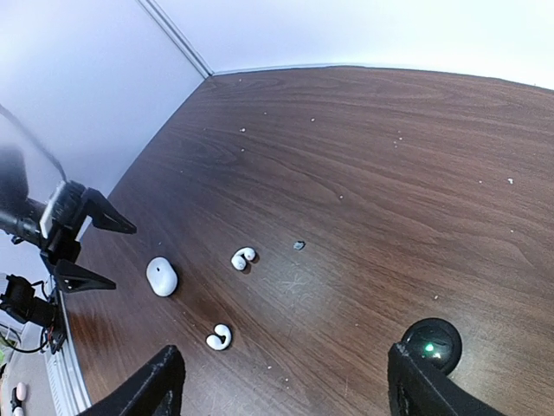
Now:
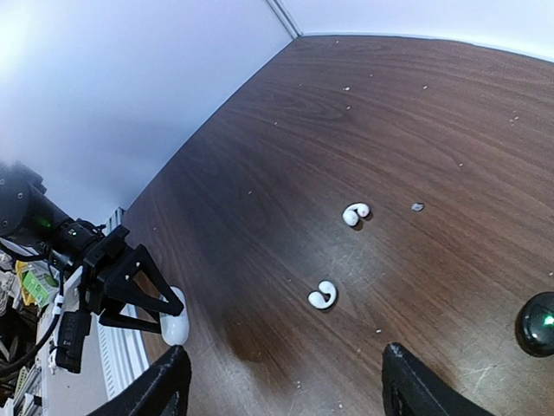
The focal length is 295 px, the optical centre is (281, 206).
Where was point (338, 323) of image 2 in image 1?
[235, 362]
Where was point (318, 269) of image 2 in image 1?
[216, 313]
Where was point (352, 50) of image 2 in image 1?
[252, 88]
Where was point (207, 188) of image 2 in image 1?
[126, 241]
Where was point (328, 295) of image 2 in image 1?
[224, 337]
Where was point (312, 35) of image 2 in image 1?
[221, 73]
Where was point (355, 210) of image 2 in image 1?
[242, 254]
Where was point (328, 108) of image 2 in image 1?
[225, 152]
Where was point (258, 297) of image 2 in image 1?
[170, 343]
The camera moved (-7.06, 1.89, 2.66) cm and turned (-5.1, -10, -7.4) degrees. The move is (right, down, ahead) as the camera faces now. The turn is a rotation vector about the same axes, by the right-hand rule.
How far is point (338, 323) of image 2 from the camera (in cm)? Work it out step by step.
Same point in image 1: (235, 362)
Lens distortion: too large to triangulate
Depth ≈ 25.9 cm
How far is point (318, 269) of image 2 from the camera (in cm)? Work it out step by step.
Same point in image 1: (216, 313)
Lens distortion: too large to triangulate
Depth ≈ 30.5 cm
